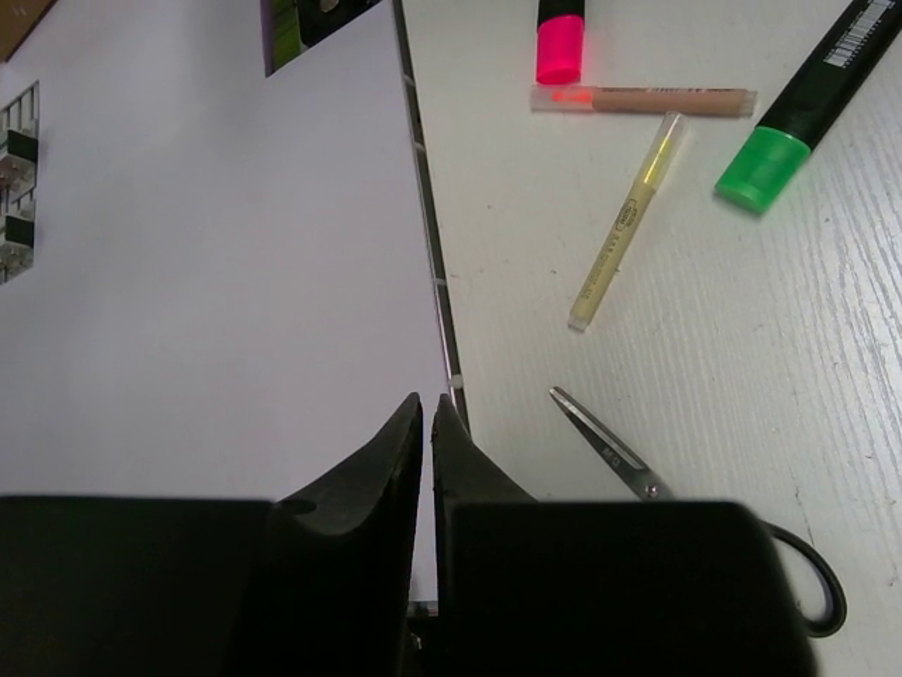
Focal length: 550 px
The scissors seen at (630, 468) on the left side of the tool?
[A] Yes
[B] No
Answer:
[B]
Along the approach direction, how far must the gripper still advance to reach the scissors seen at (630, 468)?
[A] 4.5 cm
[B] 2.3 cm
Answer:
[A]
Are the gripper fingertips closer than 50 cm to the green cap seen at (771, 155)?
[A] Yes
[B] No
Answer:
[A]
